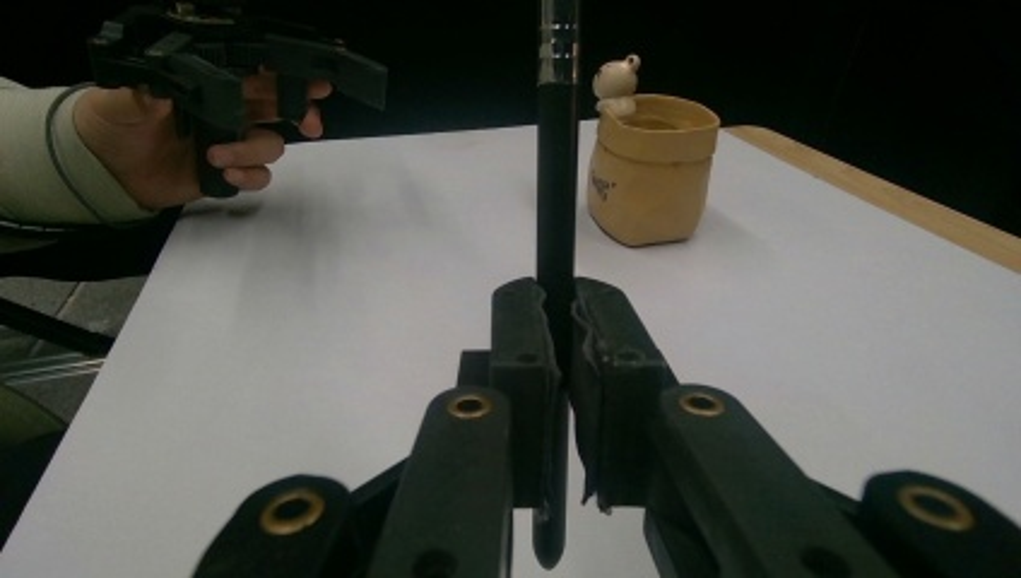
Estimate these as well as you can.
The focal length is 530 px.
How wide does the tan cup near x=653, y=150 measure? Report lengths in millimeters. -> 73 millimeters
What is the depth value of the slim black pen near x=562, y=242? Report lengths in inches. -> 3.4 inches
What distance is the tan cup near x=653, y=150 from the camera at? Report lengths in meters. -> 0.300 meters
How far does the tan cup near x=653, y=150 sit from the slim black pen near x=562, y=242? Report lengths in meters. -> 0.237 meters
